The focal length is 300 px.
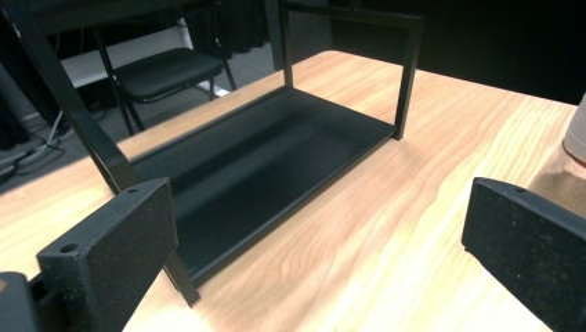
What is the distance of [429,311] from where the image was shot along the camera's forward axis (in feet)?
0.60

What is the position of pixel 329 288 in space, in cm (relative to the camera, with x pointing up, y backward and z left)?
(-8.1, -19.8, -2.4)

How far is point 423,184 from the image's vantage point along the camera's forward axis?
26.6cm

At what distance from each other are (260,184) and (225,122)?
0.13 meters

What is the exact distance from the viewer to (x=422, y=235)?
225mm

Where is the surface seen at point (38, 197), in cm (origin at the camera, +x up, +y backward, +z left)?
(-3.2, -31.2, 26.8)

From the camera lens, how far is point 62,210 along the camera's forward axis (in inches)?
11.55

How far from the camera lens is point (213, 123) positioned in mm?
374

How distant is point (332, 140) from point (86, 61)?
182.6 centimetres

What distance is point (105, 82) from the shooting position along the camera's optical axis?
1860 millimetres

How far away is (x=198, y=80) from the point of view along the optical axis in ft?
3.65

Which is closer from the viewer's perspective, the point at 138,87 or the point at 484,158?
the point at 484,158

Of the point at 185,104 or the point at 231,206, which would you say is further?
the point at 185,104

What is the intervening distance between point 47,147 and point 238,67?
1.29 m

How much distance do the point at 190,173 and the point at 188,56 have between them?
43.07 inches

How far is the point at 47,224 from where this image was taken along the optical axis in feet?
0.92

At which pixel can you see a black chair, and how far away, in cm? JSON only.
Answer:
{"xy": [162, 71], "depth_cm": 111.7}
